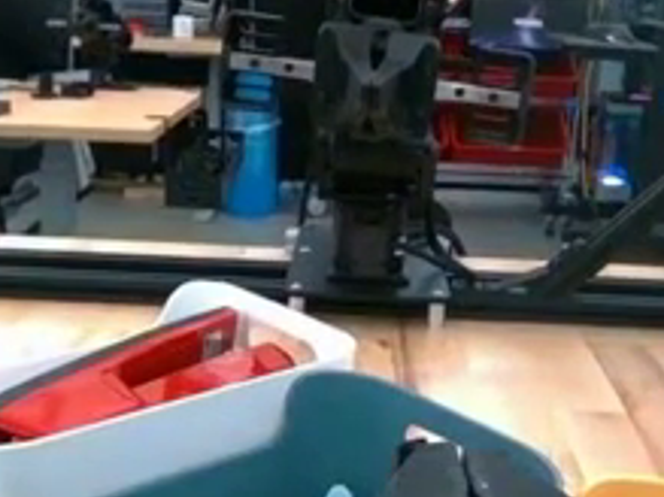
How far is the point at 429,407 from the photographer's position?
40.5cm

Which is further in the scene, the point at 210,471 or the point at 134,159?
the point at 134,159

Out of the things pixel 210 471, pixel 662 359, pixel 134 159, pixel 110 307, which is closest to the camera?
pixel 210 471

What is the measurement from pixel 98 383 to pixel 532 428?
273 mm

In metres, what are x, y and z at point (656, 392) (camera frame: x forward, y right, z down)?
(0.636, 0.215, 0.096)

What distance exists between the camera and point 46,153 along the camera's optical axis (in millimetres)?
2533

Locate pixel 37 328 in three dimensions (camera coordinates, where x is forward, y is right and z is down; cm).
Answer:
(70.9, -21.0, 5.9)

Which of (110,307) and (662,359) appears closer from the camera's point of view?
(662,359)

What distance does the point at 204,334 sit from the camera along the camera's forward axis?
1.661 feet

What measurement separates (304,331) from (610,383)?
25.5cm

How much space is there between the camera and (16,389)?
1.324 ft

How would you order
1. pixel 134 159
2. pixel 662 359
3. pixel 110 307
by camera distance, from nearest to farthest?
pixel 662 359 → pixel 110 307 → pixel 134 159

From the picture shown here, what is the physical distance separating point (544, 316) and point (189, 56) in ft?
13.521

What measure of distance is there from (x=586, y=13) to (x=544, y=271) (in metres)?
4.229

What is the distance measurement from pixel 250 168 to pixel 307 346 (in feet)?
13.826

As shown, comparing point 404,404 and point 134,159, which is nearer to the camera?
point 404,404

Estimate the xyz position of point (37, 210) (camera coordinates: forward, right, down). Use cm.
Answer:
(269.3, -78.9, -9.7)

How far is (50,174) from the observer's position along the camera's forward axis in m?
2.570

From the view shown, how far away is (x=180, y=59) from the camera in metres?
4.841

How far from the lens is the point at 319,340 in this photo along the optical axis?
0.492 m

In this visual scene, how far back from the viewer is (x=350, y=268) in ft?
2.503

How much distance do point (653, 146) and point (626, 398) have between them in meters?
3.991

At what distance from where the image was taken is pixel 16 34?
2624mm
